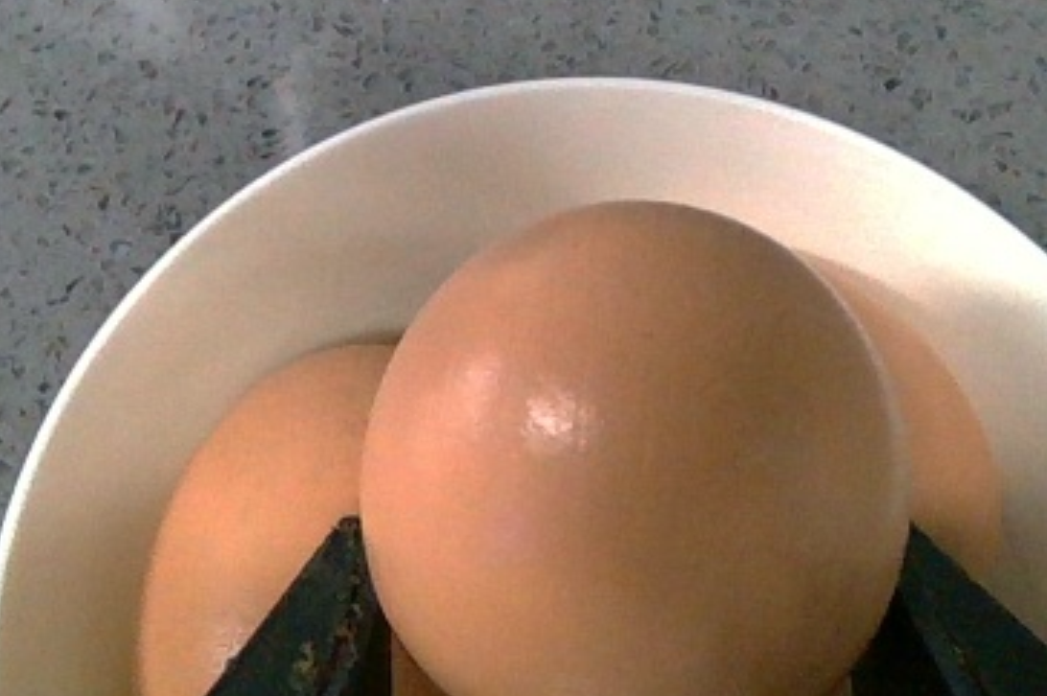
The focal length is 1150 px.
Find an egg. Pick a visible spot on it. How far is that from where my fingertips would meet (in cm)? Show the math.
Where the fingertips would meet: at (589, 553), depth ≈ 10.0 cm
Egg: at (634, 481), depth ≈ 7.2 cm
Ahead = object depth − fingertip depth = 7.2 − 10.0 = -2.8 cm
Right of the fingertips ≈ 0.1 cm
Down from the fingertips ≈ -1.1 cm
Total distance = √(ahead² + right² + down²) = √((-2.8)² + 0.1² + (-1.1)²) = 3.0 cm
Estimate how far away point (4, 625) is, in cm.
10.6
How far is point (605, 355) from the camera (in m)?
0.07
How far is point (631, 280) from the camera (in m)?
0.08
